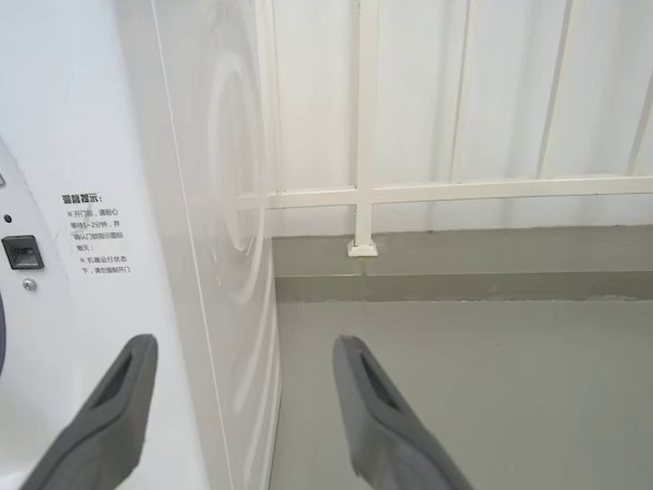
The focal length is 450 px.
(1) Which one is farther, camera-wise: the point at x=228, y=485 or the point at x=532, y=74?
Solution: the point at x=532, y=74
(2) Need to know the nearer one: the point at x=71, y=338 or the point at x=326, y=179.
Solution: the point at x=71, y=338
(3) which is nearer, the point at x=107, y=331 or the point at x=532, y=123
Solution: the point at x=107, y=331
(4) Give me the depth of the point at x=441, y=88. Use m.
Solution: 1.24 m
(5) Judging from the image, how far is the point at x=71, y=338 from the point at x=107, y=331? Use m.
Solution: 0.04 m
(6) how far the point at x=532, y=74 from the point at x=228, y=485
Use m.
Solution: 1.19 m
